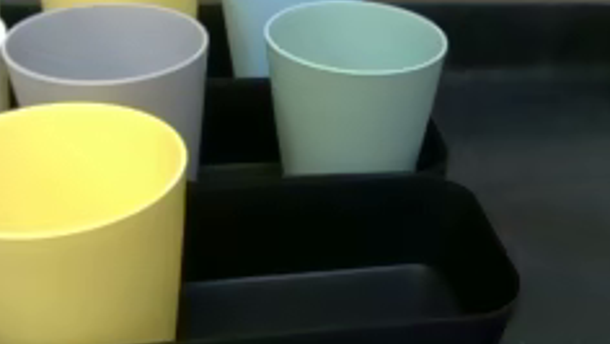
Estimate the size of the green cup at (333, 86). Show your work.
Real size ≈ 6.7 cm
Opposite edges: (274, 88), (436, 84)
Apparent size = √((436 − 274)² + (88 − 84)²) = 162 px
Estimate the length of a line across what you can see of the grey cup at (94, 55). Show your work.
Real size ≈ 8.0 cm
Opposite edges: (18, 23), (204, 103)
Apparent size = √((204 − 18)² + (103 − 23)²) = 202 px
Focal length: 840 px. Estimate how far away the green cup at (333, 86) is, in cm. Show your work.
Depth = focal length × real size / apparent size = 840 × 6.7 / 162 = 34.7 cm
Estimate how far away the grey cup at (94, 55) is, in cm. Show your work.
Depth = focal length × real size / apparent size = 840 × 8.0 / 202 = 33.3 cm
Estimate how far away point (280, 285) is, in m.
0.35
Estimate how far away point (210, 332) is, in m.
0.32
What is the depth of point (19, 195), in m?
0.28
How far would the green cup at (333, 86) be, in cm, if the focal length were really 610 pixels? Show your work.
Depth = focal length × real size / apparent size = 610 × 6.7 / 162 = 25.2 cm
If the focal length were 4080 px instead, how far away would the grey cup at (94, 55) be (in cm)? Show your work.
Depth = focal length × real size / apparent size = 4080 × 8.0 / 202 = 161.6 cm
